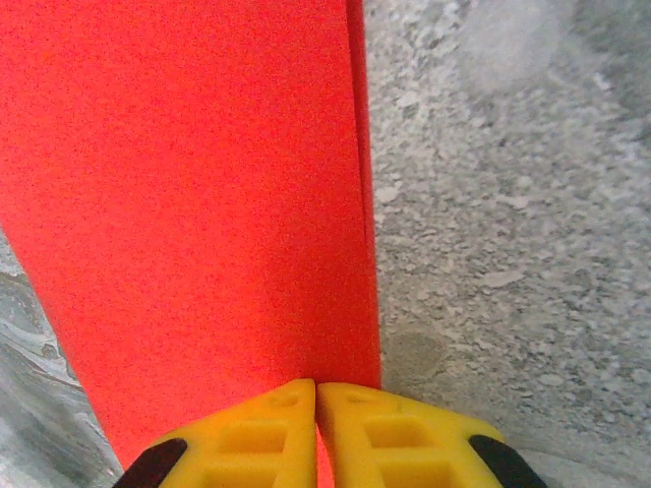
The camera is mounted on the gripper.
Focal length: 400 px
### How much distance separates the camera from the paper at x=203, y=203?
7.9 cm.

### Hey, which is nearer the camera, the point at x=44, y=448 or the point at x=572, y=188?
The point at x=572, y=188.

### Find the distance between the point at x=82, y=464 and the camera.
16.7 cm.

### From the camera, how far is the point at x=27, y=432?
17.7 cm.

